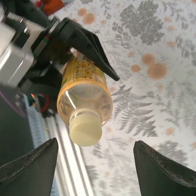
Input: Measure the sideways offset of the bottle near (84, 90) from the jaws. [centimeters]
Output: Left 1.3 centimeters
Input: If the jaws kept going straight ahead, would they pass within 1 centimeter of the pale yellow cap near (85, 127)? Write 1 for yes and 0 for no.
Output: 0
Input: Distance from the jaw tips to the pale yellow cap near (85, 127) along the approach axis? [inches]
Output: 1.3 inches
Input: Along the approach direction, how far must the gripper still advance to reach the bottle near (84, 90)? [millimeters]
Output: 79 millimeters
